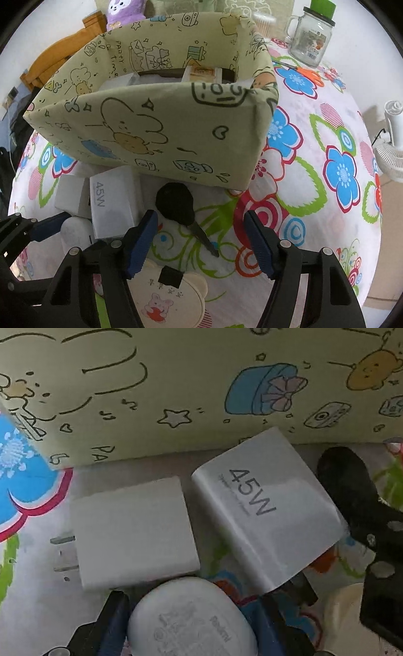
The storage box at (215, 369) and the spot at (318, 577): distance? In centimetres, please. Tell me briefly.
~10.2 centimeters
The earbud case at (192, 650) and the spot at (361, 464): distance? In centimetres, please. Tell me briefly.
~12.6 centimeters
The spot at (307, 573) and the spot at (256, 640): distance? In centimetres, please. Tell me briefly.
~4.4 centimeters
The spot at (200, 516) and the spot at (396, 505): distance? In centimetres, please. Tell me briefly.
~11.3 centimeters
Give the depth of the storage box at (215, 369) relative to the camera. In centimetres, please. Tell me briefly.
Roughly 8.6 centimeters.
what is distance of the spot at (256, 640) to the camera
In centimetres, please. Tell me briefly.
About 10.0 centimeters from the camera.
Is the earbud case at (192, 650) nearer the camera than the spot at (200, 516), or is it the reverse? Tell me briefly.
The earbud case at (192, 650) is closer.
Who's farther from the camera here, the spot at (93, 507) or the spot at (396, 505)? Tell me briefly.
The spot at (396, 505).
